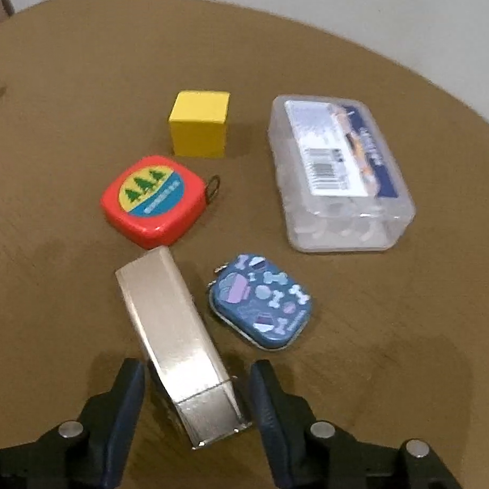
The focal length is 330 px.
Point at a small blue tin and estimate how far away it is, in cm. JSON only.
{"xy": [255, 297], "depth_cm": 12.7}
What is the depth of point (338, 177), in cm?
13.5
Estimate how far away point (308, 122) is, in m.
0.150
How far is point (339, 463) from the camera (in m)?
0.064
